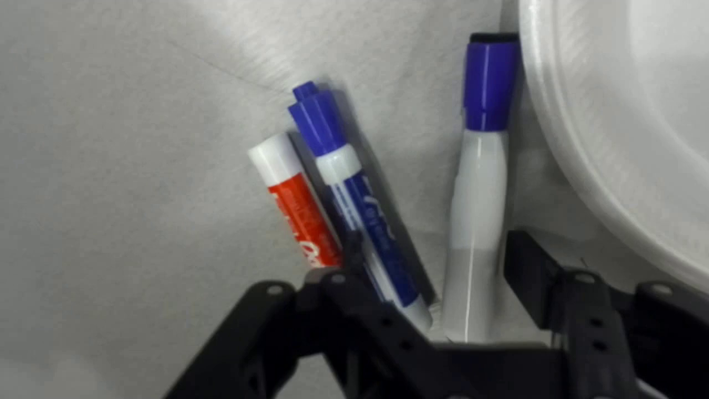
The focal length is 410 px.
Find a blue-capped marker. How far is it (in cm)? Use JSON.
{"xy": [493, 47], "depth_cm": 13.2}
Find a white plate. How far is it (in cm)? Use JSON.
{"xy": [616, 53], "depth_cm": 13.7}
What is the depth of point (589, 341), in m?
0.09
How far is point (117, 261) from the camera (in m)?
0.23
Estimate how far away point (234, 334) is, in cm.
9.8
